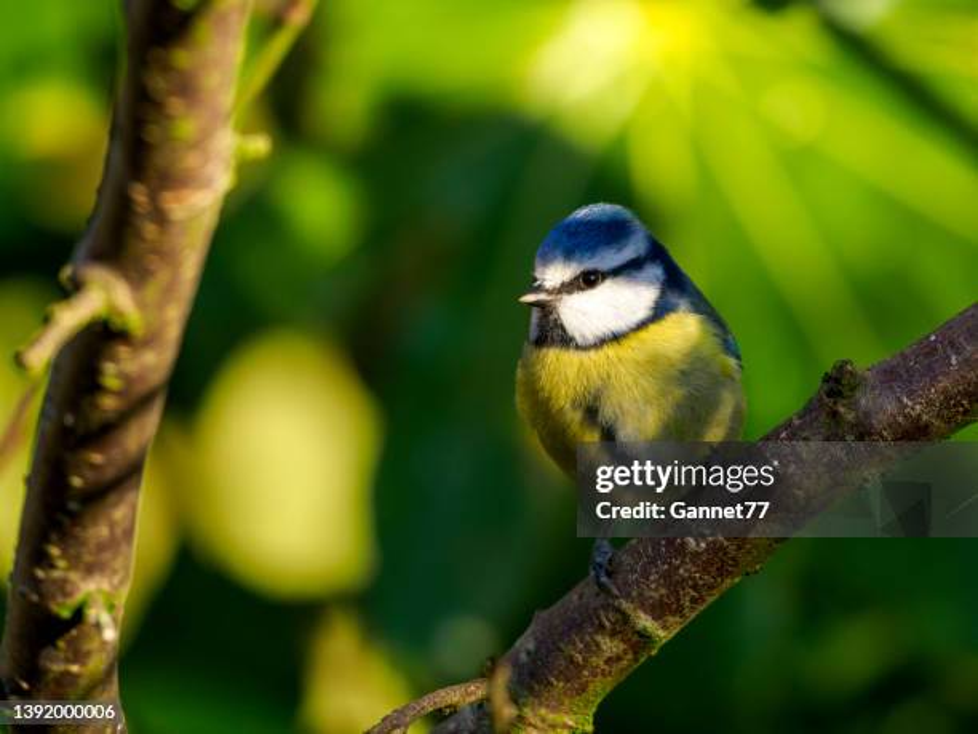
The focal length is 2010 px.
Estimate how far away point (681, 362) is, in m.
0.405
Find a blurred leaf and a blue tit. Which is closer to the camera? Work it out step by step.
Blurred leaf: at (285, 469), depth ≈ 50.3 cm
Blue tit: at (622, 344), depth ≈ 41.6 cm
Comparison: 41.6 < 50.3
Answer: blue tit
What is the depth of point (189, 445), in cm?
50.4
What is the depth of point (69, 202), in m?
0.508
